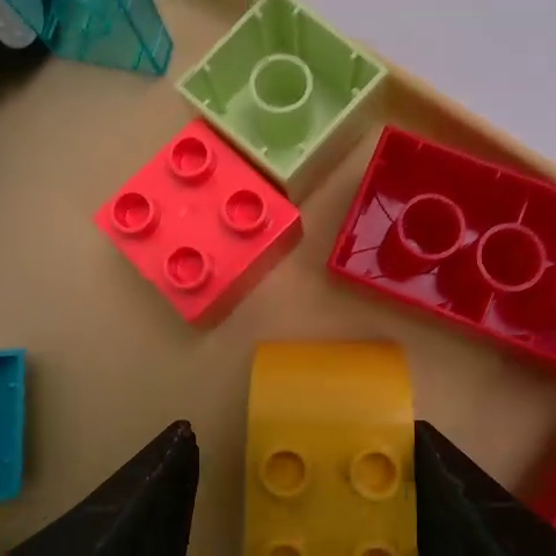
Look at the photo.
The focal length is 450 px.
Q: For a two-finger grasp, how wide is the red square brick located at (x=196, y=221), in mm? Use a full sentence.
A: A grasp on the red square brick located at (x=196, y=221) requires a jaw opening of about 34 millimeters.
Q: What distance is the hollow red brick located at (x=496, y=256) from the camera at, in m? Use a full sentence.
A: From where the picture was taken, the hollow red brick located at (x=496, y=256) is about 0.094 meters away.
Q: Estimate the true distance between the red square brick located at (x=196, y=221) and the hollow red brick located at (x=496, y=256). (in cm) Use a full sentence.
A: The distance of the red square brick located at (x=196, y=221) from the hollow red brick located at (x=496, y=256) is about 6.2 centimeters.
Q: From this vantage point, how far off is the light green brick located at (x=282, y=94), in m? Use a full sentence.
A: The distance between the lens and the light green brick located at (x=282, y=94) is 0.102 meters.
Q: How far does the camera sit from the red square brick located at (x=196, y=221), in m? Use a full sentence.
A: The red square brick located at (x=196, y=221) is at a depth of 0.092 meters.
